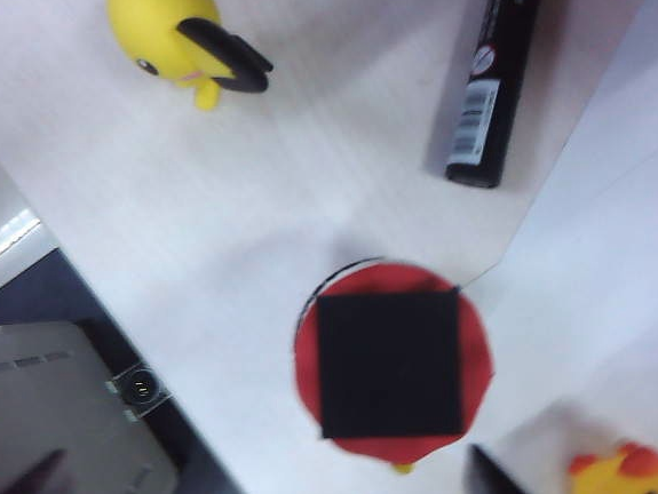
The point at (220, 183) and the point at (642, 489): which of them is farther from the lens? Answer in a sentence.
When the point at (220, 183) and the point at (642, 489) are compared by camera distance, the farther is the point at (220, 183).
what is distance of the point at (275, 420) to the camera
(Unit: centimeters) Answer in a sentence.
Seen from the camera, the point at (275, 420) lies at a depth of 18.3 cm.
What is the depth separation between the point at (299, 389) and the point at (579, 140), the farther of the two? (Unit: centimeters) Answer in a sentence.
The point at (579, 140) sits deeper in the scene than the point at (299, 389), by 4.7 cm.
How far away does the point at (497, 419) sit from the point where this was shot? (Unit: centimeters) Answer in a sentence.
The point at (497, 419) lies at roughly 18.2 cm from the camera.
The point at (560, 246) is how far from the camera? (Unit: centimeters) Answer in a sentence.
In this image, the depth of the point at (560, 246) is roughly 18.2 cm.
